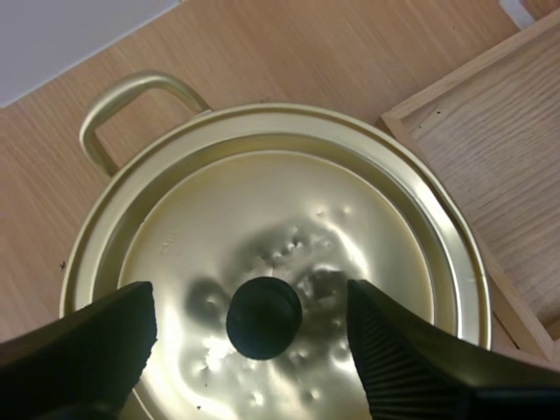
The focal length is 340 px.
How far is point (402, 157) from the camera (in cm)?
13.9
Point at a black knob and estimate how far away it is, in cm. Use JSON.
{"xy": [263, 323], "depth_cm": 10.8}
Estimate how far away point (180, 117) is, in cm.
22.3
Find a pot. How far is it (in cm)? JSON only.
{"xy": [298, 194], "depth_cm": 14.4}
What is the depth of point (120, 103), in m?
0.13
